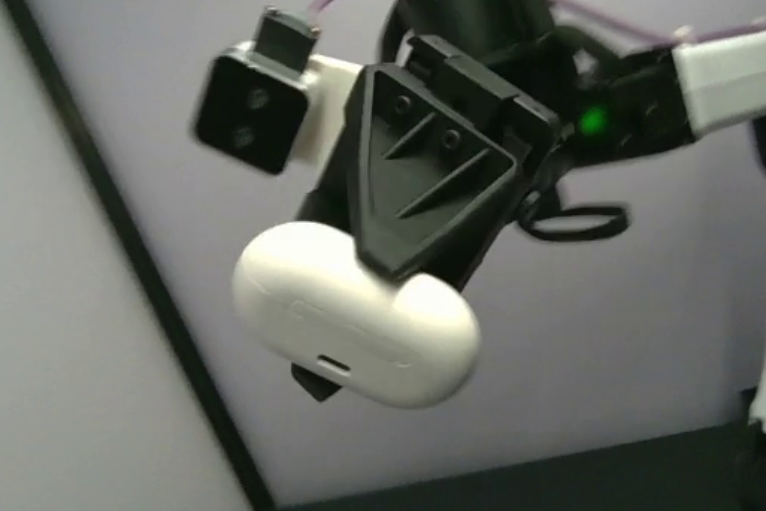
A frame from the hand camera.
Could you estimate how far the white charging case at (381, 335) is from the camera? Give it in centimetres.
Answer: ~15.8 cm
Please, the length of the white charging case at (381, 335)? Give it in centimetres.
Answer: ~6.4 cm
